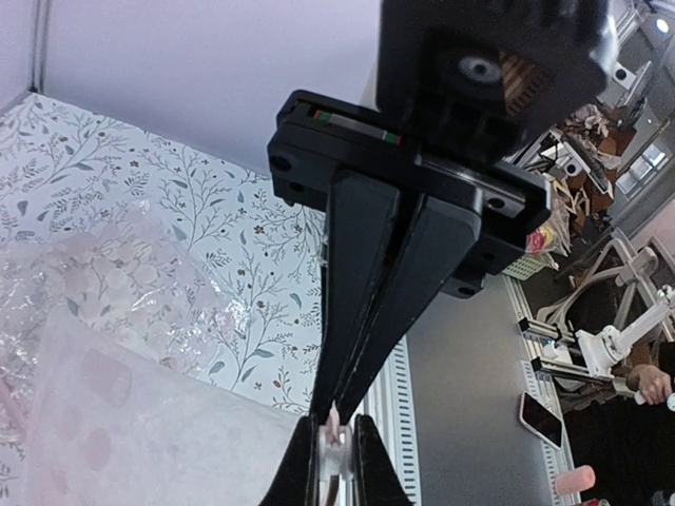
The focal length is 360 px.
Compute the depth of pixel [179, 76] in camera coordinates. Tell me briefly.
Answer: 58.6cm from the camera.
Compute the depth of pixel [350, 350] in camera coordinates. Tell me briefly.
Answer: 9.9cm from the camera.
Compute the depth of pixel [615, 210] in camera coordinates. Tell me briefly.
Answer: 383.5cm from the camera.
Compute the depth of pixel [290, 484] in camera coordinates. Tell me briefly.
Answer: 6.1cm from the camera.
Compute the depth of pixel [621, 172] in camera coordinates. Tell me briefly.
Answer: 359.5cm from the camera.
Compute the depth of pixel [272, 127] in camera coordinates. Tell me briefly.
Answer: 67.0cm from the camera.
